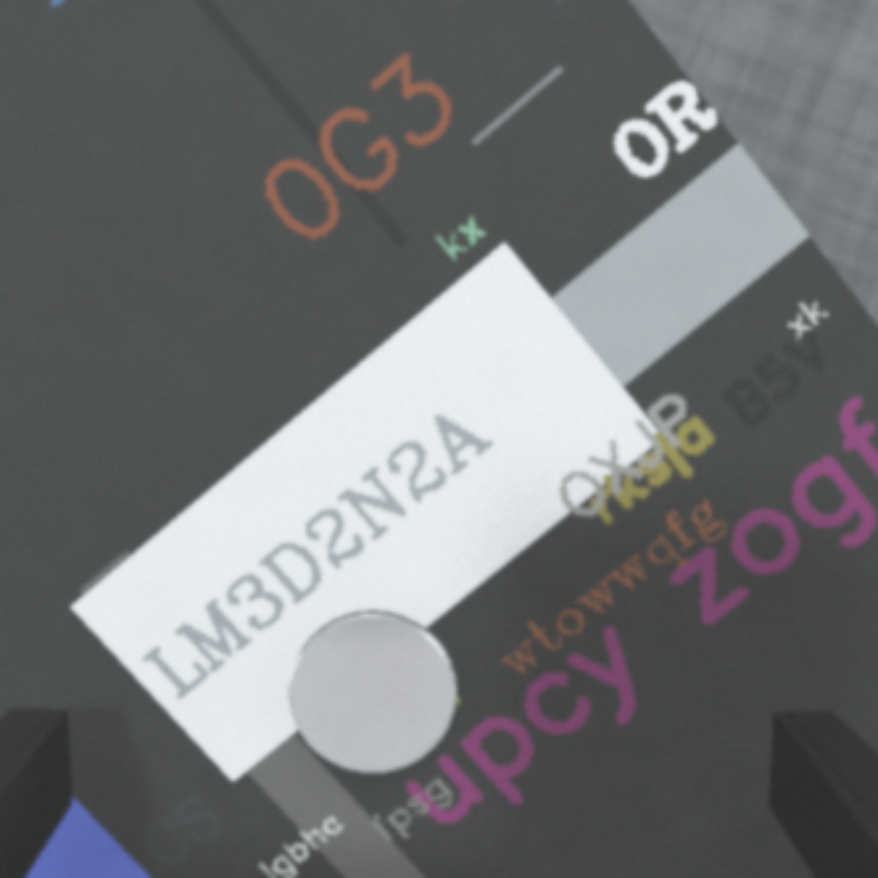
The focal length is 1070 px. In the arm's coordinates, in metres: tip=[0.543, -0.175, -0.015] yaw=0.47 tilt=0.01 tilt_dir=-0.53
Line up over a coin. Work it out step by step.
Coin: at (373, 692)
Going straight down, the gripper lands at: (419, 710)
Offset right in the image ~ -0.004 m
Offset up in the image ~ 0.002 m
Image right, in the arm's axes = (cos(yaw), sin(yaw)) = (cos(0.47), sin(0.47)) = (0.892, 0.453)
Image up, in the arm's axes = (-sin(yaw), cos(yaw)) = (-0.453, 0.892)
Move = offset right * image right + offset up * image up = -0.004 * (0.892, 0.453) + 0.002 * (-0.453, 0.892) = (-0.004, 0.000) m
Target = tip + move = (0.543, -0.175) + (-0.004, 0.000) = (0.539, -0.175) m
Distance to move = sqrt((-0.004)**2 + 0.000**2) = 0.004 m
Lined up to begin with (within 0.02 m)? 0.004 < 0.02, so yes
